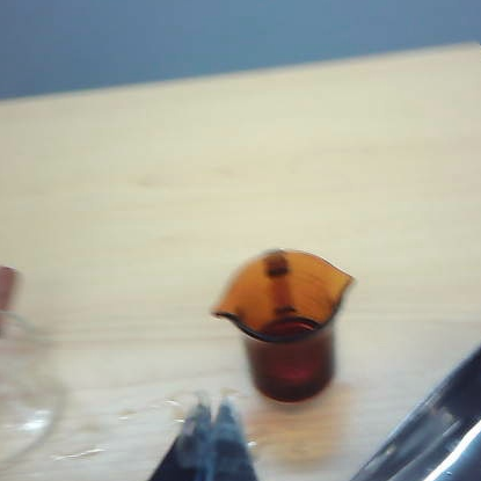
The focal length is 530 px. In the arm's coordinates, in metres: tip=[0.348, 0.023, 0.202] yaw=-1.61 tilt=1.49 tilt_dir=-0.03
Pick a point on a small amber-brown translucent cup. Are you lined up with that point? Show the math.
Small amber-brown translucent cup: pixel (284, 298)
Going straight down, the gripper lands: below the picture
Offset right in the picture ≈ 0.000 m
Offset up in the picture ≈ 0.155 m
Picture right, in the arm's axes = (cos(yaw), sin(yaw)) = (cos(-1.61), sin(-1.61)) = (-0.039, -0.999)
Picture up, in the arm's axes = (-sin(yaw), cos(yaw)) = (0.999, -0.039)
Move = offset right · picture right + offset up · picture up = 0.000 · (-0.039, -0.999) + 0.155 · (0.999, -0.039) = (0.155, -0.006) m
New position = tip + move = (0.348, 0.023) + (0.155, -0.006) = (0.503, 0.017) m
Distance to move = √(0.155² + (-0.006)²) = 0.155 m
Lined up (within 0.02 m)? 0.155 ≥ 0.02, so no
